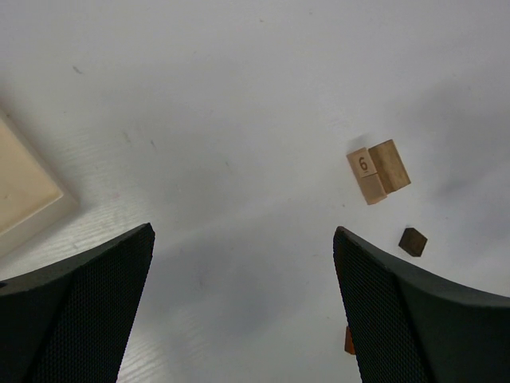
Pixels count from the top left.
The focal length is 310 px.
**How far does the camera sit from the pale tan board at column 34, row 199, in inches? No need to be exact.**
12

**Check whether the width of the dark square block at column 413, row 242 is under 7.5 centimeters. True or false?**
True.

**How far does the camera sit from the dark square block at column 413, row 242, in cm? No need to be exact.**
42

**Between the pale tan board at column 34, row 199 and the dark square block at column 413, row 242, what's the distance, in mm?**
450

